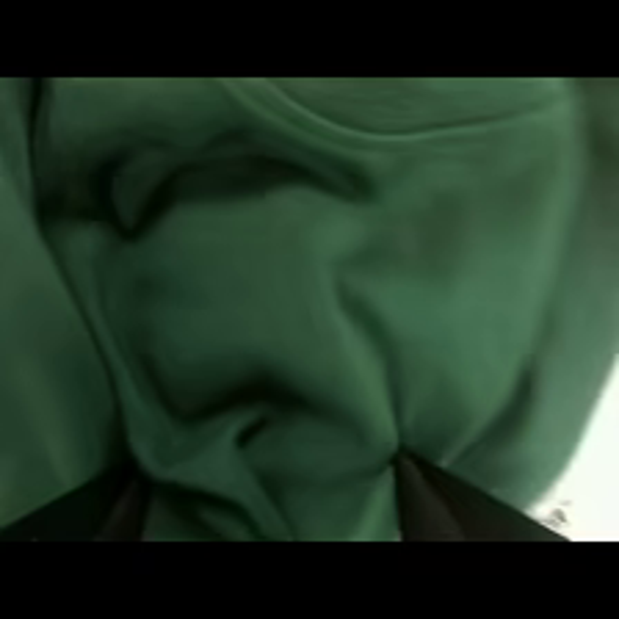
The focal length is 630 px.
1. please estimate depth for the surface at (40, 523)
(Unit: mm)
About 138 mm.
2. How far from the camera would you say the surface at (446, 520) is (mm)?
It's about 154 mm away.
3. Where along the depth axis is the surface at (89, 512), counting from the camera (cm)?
Roughly 14.6 cm from the viewpoint.
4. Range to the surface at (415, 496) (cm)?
About 17.5 cm.
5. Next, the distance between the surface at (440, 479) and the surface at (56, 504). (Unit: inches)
About 3.8 in, straight-line.
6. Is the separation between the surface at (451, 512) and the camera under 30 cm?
Yes.
